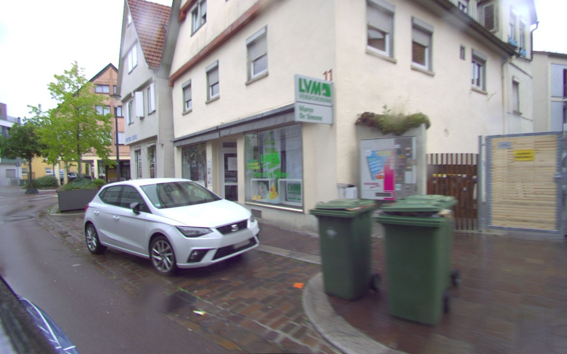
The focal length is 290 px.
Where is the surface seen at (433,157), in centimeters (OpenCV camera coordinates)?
(313, -36, 599)

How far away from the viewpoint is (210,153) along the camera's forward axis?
11.1 m

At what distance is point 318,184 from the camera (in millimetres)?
6509

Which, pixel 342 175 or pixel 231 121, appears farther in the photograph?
pixel 231 121

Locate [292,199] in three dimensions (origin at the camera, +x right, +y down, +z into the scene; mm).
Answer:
(359, 621, 8039)

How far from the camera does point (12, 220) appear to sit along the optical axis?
1132 centimetres

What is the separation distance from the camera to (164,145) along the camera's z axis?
14877 millimetres

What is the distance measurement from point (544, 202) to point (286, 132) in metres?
5.68

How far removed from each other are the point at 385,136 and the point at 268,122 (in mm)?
2925

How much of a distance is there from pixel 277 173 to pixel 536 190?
5317mm

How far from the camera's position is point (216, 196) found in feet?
19.3

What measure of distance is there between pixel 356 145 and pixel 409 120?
113cm

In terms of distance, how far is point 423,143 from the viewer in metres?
5.66

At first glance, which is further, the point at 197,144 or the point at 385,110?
the point at 197,144

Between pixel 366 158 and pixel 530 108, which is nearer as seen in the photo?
pixel 366 158

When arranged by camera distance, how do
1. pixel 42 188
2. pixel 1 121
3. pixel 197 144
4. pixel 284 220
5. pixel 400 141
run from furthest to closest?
pixel 1 121 > pixel 42 188 > pixel 197 144 > pixel 284 220 > pixel 400 141

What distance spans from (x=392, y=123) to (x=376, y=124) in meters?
0.32

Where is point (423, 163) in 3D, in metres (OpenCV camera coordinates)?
(2.79, -0.24, 5.70)

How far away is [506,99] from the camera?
11.4 metres

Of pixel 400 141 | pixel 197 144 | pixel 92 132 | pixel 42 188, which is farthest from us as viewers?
pixel 42 188

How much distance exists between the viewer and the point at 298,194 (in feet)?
25.8

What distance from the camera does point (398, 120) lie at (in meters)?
5.89

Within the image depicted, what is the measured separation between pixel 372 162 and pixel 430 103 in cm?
366
